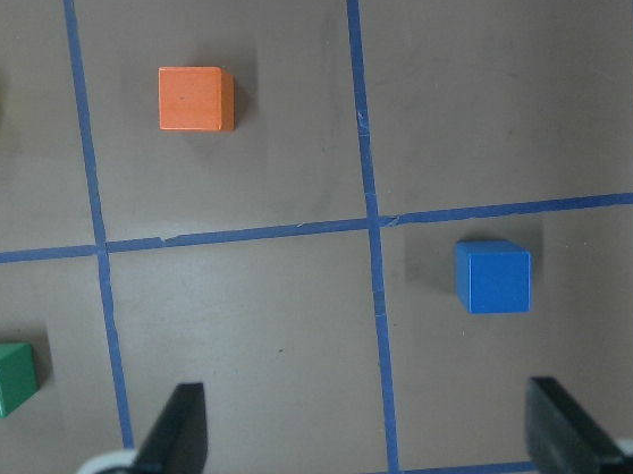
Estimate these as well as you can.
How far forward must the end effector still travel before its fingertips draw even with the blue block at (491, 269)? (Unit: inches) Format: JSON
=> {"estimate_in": 10.0}
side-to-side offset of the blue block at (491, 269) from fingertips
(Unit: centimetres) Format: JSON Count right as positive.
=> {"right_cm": 11.9}
